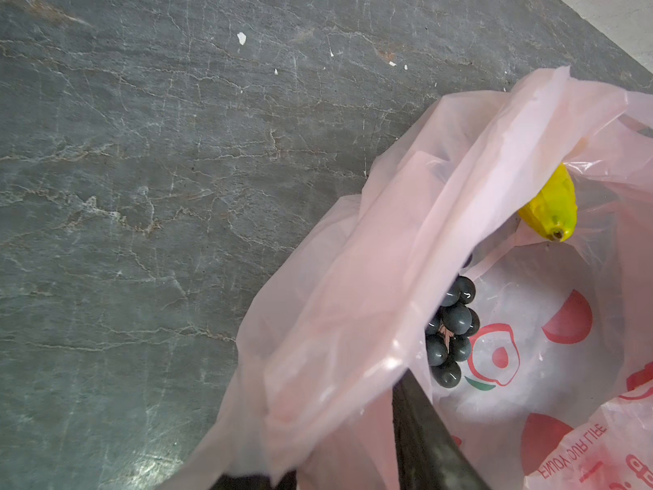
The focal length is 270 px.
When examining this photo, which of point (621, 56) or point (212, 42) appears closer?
point (212, 42)

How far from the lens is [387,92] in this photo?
0.236 m

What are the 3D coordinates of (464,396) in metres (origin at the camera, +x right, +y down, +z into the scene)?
(0.102, 0.104, 0.197)

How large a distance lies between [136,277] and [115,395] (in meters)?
0.055

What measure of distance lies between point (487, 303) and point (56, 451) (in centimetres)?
27.2

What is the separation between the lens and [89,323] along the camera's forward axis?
155mm

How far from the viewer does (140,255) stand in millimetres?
167

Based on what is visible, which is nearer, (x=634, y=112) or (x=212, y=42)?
(x=634, y=112)

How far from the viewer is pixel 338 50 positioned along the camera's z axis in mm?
233

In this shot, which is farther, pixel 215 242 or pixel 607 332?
pixel 607 332

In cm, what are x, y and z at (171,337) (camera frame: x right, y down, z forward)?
(-8.5, 4.7, 16.2)

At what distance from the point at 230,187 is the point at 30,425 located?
142 mm

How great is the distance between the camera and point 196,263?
0.566 ft

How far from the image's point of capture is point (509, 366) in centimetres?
21.0

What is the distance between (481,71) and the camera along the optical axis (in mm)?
275

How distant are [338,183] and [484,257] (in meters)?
0.137

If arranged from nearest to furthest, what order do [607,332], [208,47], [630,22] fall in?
[208,47], [607,332], [630,22]

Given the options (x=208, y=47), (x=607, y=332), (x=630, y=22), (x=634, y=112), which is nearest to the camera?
(x=634, y=112)

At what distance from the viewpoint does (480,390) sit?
20.0 centimetres

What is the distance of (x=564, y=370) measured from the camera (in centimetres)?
22.0

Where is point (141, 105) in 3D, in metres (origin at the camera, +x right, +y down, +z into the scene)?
(-0.117, -0.084, 0.184)

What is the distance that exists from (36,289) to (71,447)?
73 mm
